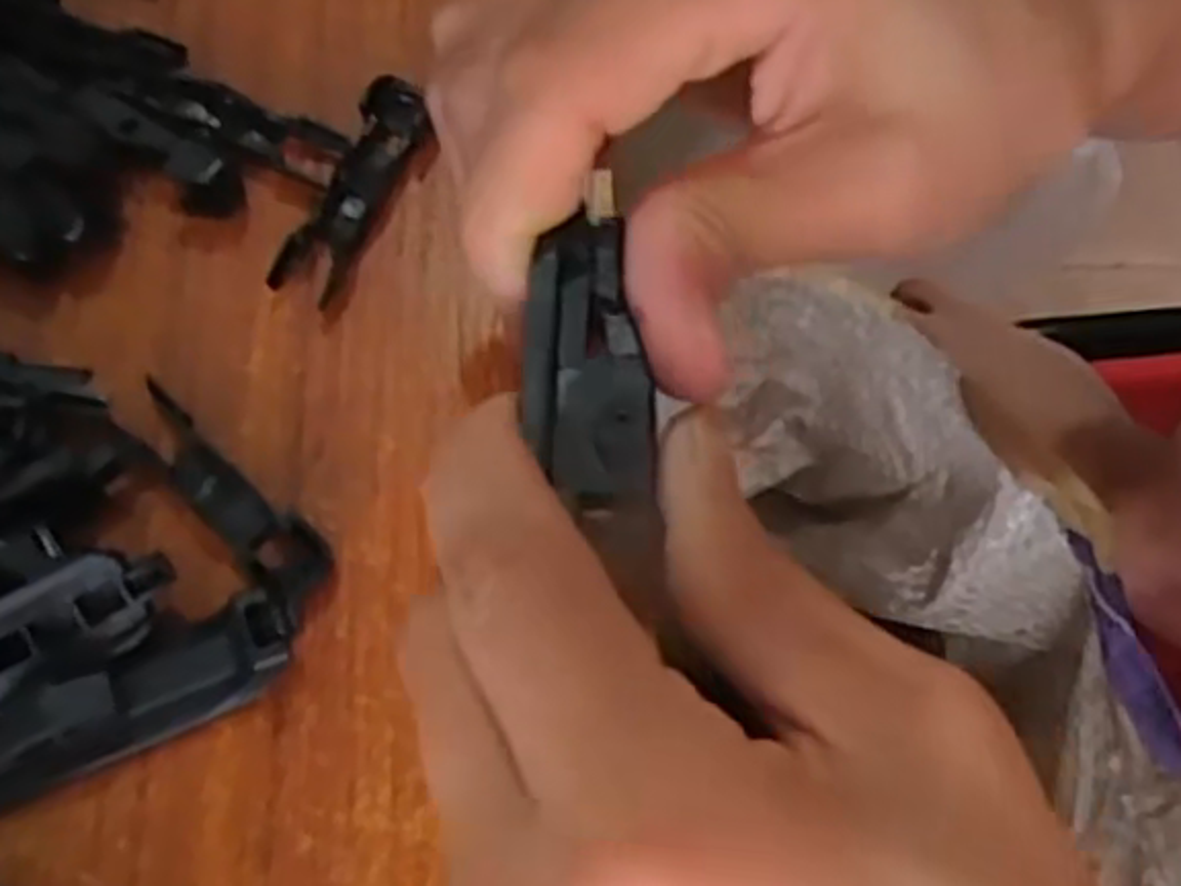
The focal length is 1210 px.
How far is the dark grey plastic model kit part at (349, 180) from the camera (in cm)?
26.1
